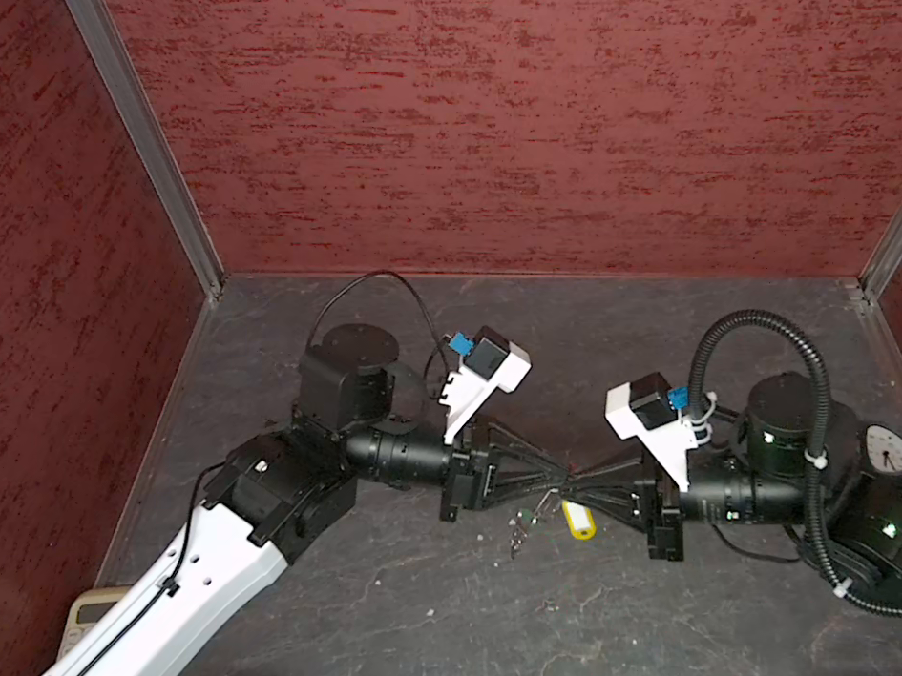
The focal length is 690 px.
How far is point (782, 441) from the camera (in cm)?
48.2
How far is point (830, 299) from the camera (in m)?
1.22
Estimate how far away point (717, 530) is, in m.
0.59
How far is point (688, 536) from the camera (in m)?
0.93
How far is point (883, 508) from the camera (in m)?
0.49
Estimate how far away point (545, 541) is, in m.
0.93
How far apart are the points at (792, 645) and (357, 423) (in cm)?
64.0
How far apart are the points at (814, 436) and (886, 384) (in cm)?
74.9
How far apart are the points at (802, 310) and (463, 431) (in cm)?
85.4
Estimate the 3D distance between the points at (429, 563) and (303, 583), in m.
0.16
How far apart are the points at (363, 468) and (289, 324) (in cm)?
69.1
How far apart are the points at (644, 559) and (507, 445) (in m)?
0.45
